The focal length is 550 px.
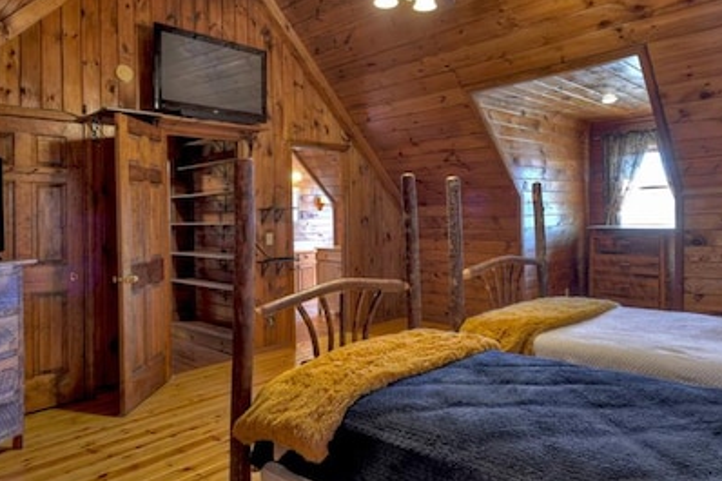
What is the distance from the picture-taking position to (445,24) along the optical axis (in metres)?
4.15

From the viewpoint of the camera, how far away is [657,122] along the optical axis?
4075 millimetres

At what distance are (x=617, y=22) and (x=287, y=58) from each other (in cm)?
286

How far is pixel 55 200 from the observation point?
3.75 meters

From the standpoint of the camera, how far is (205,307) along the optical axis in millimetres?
5862

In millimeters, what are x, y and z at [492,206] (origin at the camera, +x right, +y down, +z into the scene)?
(1336, -360, 5513)

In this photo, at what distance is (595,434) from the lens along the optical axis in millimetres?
1475

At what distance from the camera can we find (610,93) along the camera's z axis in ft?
17.3

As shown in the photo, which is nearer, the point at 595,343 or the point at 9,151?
the point at 595,343

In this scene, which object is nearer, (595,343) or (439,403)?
(439,403)

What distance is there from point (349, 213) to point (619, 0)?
322cm

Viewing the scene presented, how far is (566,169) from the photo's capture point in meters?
6.15

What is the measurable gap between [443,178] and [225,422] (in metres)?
3.28

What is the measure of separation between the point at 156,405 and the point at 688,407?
321 cm

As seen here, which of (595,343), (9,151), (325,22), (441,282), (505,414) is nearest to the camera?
(505,414)

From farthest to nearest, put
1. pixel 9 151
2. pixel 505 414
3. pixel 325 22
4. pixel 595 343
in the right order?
pixel 325 22 > pixel 9 151 > pixel 595 343 > pixel 505 414

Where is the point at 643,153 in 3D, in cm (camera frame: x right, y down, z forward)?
(339, -106, 647)

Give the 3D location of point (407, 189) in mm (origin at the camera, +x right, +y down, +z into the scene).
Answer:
(239, -266, 2794)

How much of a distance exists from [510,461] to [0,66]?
3.78m

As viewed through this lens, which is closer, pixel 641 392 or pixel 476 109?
pixel 641 392

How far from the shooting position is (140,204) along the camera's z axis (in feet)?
12.4

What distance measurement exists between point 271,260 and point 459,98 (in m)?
2.23

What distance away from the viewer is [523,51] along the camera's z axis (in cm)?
403
